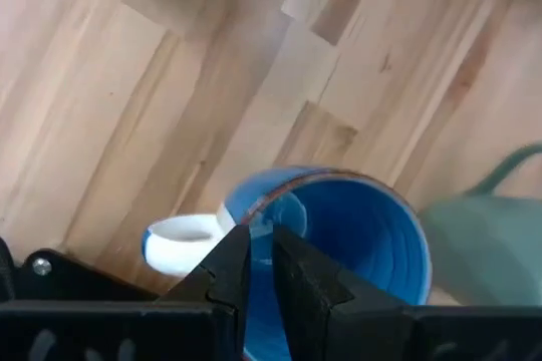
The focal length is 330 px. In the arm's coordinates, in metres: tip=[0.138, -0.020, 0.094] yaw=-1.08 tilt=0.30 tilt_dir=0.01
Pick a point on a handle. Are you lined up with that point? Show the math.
Handle: at (497, 173)
Spot straight below the gripper: (227, 198)
Error right in the picture ≈ 0.209 m
Error up in the picture ≈ 0.015 m
Picture right, in the arm's axes = (cos(yaw), sin(yaw)) = (cos(-1.08), sin(-1.08)) = (0.471, -0.882)
Picture up, in the arm's axes = (-sin(yaw), cos(yaw)) = (0.882, 0.471)
Move = error right · picture right + error up · picture up = 0.209 · (0.471, -0.882) + 0.015 · (0.882, 0.471) = (0.112, -0.177) m
New position = tip + move = (0.138, -0.020) + (0.112, -0.177) = (0.250, -0.197) m
Distance to move = √(0.112² + (-0.177)²) = 0.209 m
Lined up (within 0.02 m)? 0.209 ≥ 0.02, so no
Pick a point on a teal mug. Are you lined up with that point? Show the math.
Teal mug: at (488, 230)
Spot straight below the gripper: (227, 198)
Error right in the picture ≈ 0.140 m
Error up in the picture ≈ -0.012 m
Picture right, in the arm's axes = (cos(yaw), sin(yaw)) = (cos(-1.08), sin(-1.08)) = (0.471, -0.882)
Picture up, in the arm's axes = (-sin(yaw), cos(yaw)) = (0.882, 0.471)
Move = error right · picture right + error up · picture up = 0.140 · (0.471, -0.882) + (-0.012) · (0.882, 0.471) = (0.055, -0.129) m
New position = tip + move = (0.138, -0.020) + (0.055, -0.129) = (0.193, -0.149) m
Distance to move = √(0.055² + (-0.129)²) = 0.140 m
Lined up (within 0.02 m)? 0.140 ≥ 0.02, so no
